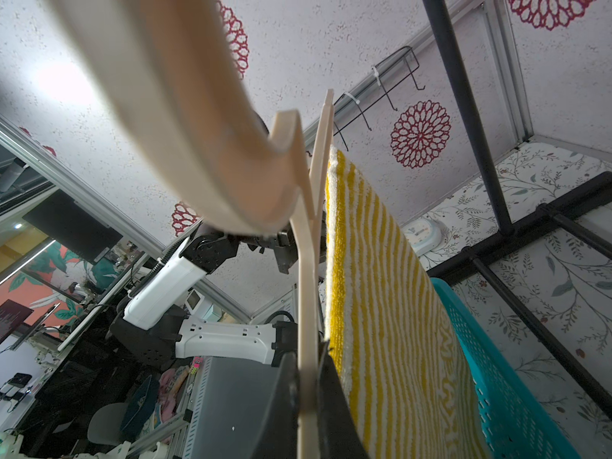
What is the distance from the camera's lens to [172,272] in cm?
39.3

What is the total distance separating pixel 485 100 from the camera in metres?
0.676

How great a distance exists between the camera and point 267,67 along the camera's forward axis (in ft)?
1.935

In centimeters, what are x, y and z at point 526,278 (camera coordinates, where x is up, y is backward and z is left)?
(-8.5, -47.5, -41.3)

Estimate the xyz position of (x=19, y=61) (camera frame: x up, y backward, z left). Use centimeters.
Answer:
(33.4, -54.5, 61.0)

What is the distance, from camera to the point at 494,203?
1.552 ft

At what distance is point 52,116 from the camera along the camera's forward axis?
602 millimetres

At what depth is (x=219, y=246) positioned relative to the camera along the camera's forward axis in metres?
0.389

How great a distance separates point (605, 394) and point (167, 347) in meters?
0.636

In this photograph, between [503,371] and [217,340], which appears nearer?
[503,371]

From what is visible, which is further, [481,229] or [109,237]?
[109,237]

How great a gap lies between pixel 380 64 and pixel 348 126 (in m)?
0.148

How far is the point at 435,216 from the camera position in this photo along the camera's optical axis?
2.329 feet

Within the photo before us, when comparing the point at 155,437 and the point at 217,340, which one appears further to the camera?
the point at 155,437

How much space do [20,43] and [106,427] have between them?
4.780 ft

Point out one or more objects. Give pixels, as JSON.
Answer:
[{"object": "beige hanger", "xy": [304, 278]}]

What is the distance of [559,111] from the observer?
58.9 cm

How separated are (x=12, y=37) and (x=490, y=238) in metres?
1.059
